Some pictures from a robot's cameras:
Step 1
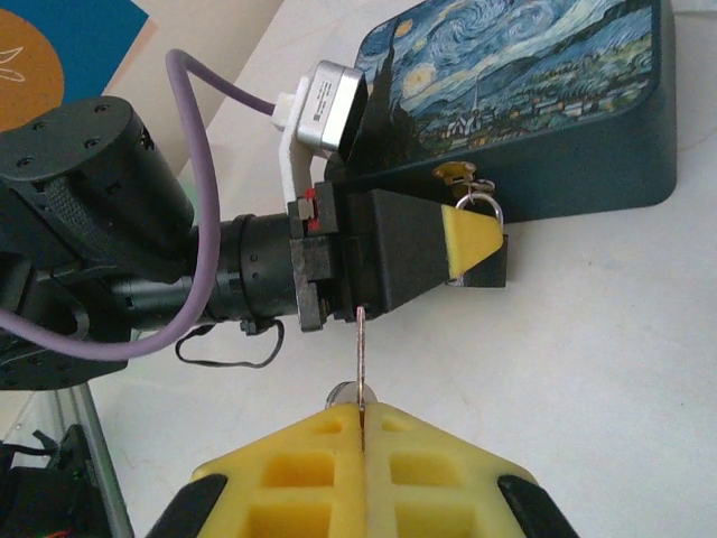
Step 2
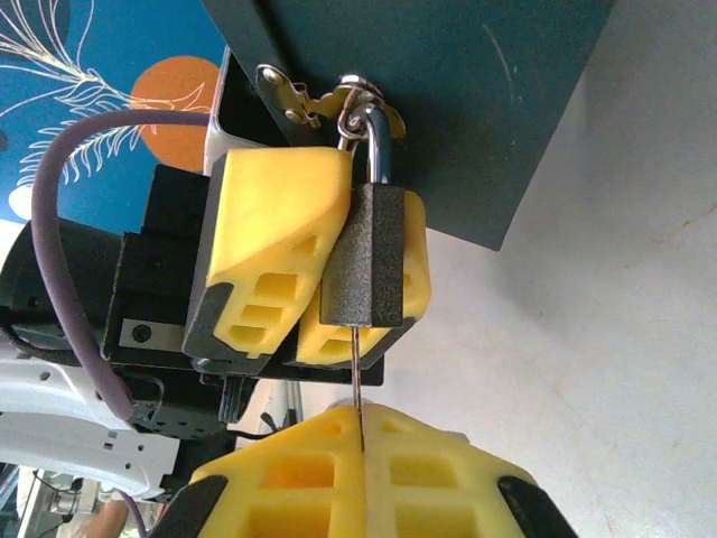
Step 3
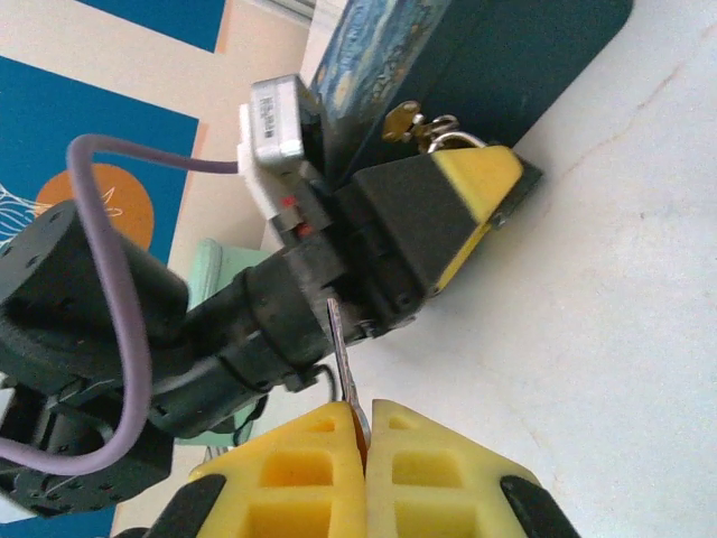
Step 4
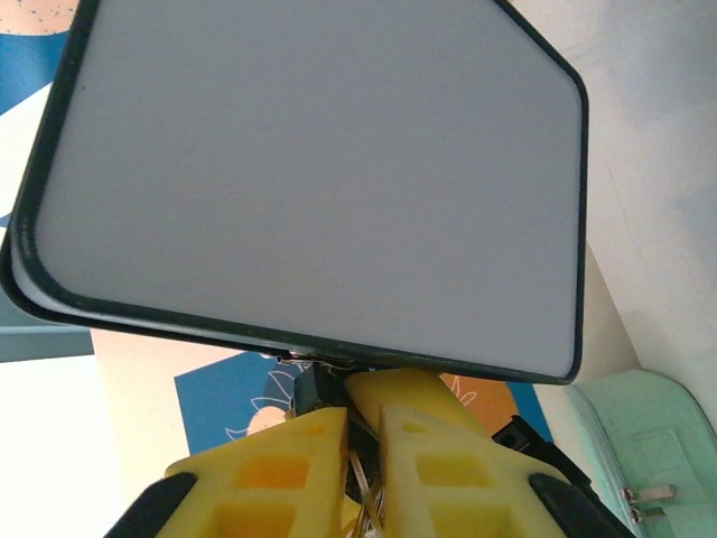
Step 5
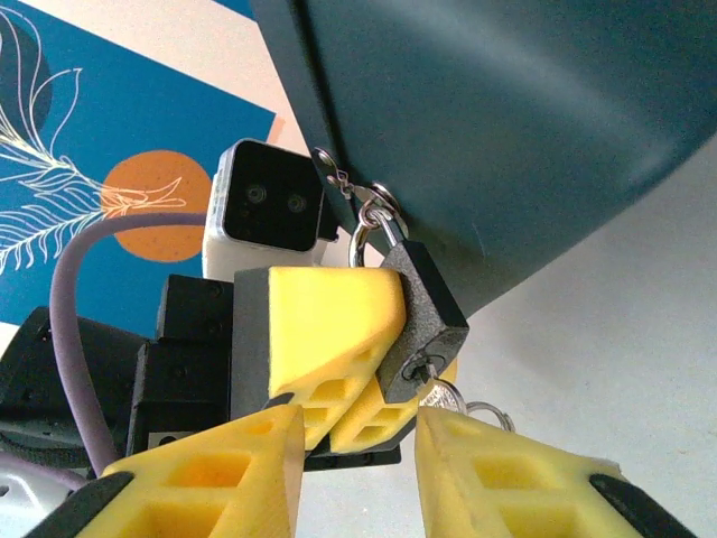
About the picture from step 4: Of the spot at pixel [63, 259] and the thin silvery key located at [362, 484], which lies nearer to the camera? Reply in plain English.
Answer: Of the thin silvery key located at [362, 484] and the spot at pixel [63, 259], the one nearer the lens is the spot at pixel [63, 259].
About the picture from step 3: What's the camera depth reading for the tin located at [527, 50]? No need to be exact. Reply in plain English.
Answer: The distance from the camera to the tin located at [527, 50] is 181 millimeters.
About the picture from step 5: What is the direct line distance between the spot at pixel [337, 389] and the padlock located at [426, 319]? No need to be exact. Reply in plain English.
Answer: Between the spot at pixel [337, 389] and the padlock located at [426, 319], the distance is 33 millimeters.
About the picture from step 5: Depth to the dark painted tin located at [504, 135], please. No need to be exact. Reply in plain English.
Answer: The camera sees the dark painted tin located at [504, 135] at a depth of 66 millimeters.
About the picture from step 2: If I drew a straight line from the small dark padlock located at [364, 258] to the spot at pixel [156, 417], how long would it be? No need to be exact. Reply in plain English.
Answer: Taking depth into account, the small dark padlock located at [364, 258] and the spot at pixel [156, 417] are 217 millimeters apart.
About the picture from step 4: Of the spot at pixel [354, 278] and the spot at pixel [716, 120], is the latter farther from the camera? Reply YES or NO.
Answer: YES
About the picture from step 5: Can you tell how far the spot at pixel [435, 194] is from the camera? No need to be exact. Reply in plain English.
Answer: Measured from the camera, the spot at pixel [435, 194] is 100 millimeters away.
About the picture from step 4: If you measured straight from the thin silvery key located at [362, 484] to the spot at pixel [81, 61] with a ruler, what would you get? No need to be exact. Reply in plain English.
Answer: The thin silvery key located at [362, 484] and the spot at pixel [81, 61] are 100 millimeters apart.
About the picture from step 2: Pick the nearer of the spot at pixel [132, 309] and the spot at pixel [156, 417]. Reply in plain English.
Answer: Comparing how far the spot at pixel [132, 309] and the spot at pixel [156, 417] are from the camera, the nearer is the spot at pixel [132, 309].
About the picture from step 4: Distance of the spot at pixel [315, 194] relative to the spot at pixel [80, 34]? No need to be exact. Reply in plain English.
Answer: In the real scene, the spot at pixel [80, 34] and the spot at pixel [315, 194] are separated by 50 millimeters, point to point.
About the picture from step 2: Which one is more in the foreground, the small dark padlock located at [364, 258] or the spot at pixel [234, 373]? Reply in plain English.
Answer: Between the small dark padlock located at [364, 258] and the spot at pixel [234, 373], the one that comes first in depth is the small dark padlock located at [364, 258].
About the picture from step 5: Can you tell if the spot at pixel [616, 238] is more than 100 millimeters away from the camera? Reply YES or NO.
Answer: YES
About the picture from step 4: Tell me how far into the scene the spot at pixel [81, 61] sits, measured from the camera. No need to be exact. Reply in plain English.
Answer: The range from the camera to the spot at pixel [81, 61] is 74 millimeters.
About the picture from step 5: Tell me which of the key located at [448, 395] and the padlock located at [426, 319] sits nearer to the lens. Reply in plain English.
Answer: In the depth comparison of the key located at [448, 395] and the padlock located at [426, 319], the closer one is the padlock.
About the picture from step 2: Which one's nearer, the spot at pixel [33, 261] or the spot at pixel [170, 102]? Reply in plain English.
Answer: The nearer to the camera, of the spot at pixel [33, 261] and the spot at pixel [170, 102], is the spot at pixel [33, 261].
